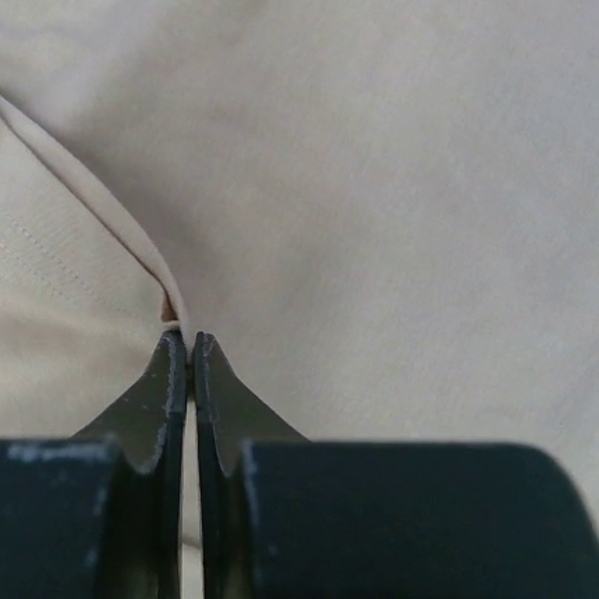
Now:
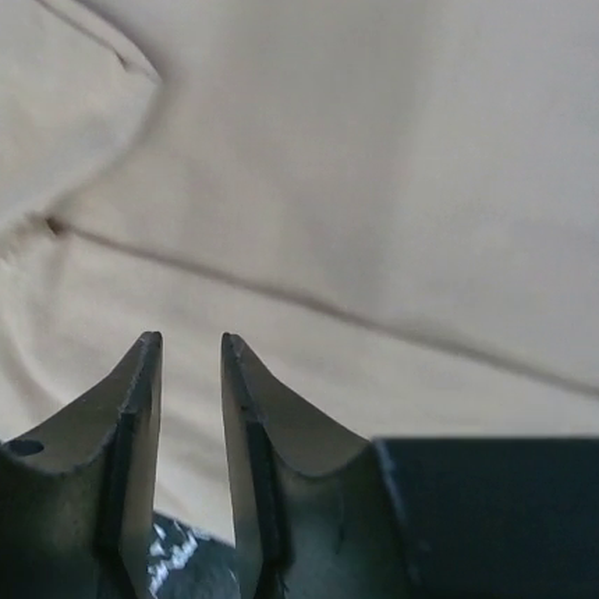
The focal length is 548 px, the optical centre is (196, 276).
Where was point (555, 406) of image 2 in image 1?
out of view
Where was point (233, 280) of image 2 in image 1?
hidden
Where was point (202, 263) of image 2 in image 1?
hidden
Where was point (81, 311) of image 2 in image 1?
hidden
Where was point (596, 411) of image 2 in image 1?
out of view
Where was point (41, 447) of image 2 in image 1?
on the gripper
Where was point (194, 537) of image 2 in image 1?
out of view
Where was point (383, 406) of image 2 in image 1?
out of view
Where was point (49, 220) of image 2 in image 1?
hidden
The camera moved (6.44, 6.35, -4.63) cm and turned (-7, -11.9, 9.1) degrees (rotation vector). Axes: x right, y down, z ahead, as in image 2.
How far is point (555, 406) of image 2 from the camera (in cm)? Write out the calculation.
Match in image 1: out of view, so can't triangulate
Depth by eye ≈ 19.2 cm
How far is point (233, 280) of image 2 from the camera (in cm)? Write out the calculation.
Match in image 1: hidden, so can't triangulate
Depth by eye ≈ 21.5 cm
